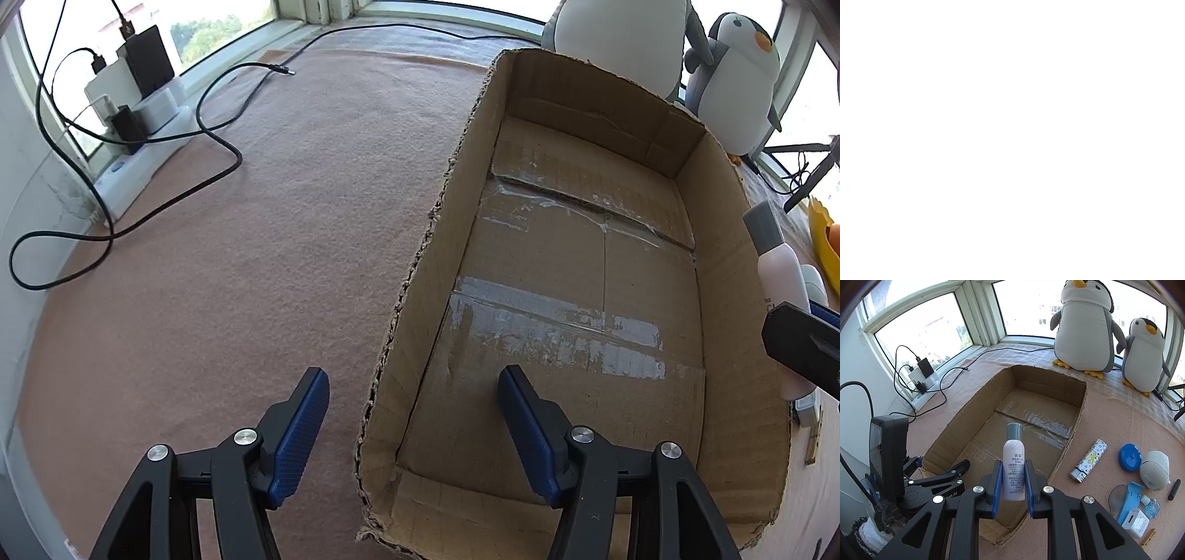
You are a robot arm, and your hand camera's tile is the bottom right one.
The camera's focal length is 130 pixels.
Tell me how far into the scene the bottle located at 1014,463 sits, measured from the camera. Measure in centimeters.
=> 10.8 cm
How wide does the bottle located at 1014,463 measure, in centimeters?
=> 1.9 cm
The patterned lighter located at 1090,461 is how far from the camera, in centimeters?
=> 17.2 cm
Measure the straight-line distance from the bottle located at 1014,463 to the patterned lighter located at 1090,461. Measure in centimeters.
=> 13.3 cm
